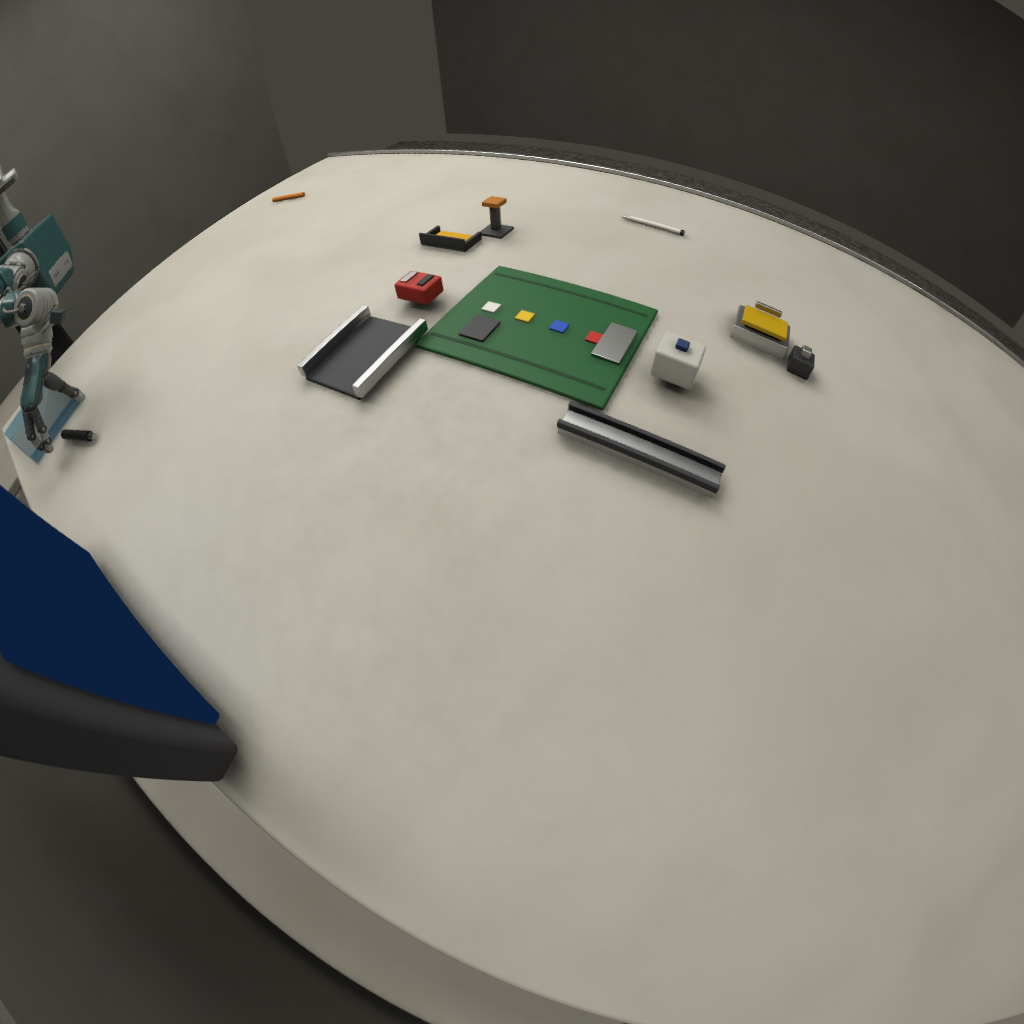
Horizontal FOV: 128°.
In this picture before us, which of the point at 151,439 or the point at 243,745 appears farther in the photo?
the point at 151,439

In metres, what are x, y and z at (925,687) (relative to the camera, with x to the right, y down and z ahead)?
(0.461, 0.196, 0.335)

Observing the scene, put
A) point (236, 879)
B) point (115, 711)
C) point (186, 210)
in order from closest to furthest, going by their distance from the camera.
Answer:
point (115, 711) → point (236, 879) → point (186, 210)

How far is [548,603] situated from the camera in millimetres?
418

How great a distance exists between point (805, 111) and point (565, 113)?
227.7cm

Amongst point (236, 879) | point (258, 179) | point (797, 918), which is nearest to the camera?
point (797, 918)

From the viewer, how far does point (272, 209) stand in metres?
1.00

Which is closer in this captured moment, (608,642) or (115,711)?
(115,711)

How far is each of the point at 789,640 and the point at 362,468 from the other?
495 millimetres

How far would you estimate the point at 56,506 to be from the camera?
0.51m

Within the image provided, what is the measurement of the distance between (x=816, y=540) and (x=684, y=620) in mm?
194

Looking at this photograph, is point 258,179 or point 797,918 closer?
point 797,918

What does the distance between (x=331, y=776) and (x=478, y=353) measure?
520 millimetres

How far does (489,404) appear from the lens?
544 mm

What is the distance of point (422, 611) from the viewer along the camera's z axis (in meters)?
0.42

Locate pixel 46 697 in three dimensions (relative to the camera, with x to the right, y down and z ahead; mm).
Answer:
(-271, 108, 151)

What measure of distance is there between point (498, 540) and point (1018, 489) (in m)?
0.91

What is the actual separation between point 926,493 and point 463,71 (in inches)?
213.68

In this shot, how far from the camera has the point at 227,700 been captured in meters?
0.37

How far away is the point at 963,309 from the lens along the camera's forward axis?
7.369 feet

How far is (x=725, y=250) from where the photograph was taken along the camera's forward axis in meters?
0.75

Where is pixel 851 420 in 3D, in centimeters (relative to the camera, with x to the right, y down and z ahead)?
(48.4, -13.1, 52.0)

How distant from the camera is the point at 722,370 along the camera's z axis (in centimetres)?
56.6
